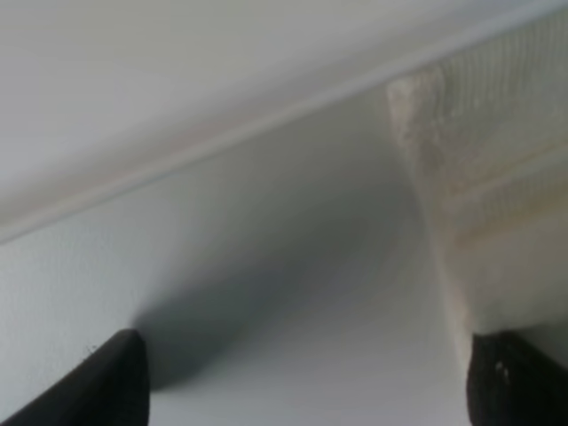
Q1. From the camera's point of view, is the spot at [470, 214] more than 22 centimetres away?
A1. no

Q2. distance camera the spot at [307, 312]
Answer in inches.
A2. 4.4 inches

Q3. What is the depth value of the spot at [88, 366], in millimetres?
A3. 89 millimetres

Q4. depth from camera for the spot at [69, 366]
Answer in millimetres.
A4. 114 millimetres

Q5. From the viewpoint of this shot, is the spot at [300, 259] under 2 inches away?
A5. no

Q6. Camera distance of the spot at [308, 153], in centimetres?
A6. 10.2 centimetres

